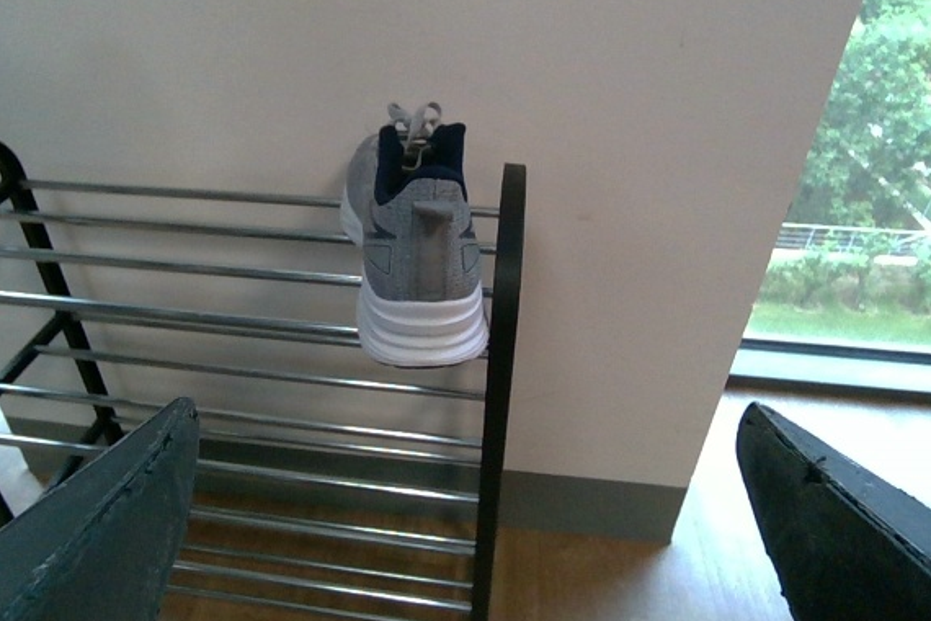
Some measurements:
left/right shift for the floor sneaker: 1.4 centimeters left
fingertip plane to the floor sneaker: 24.2 centimeters
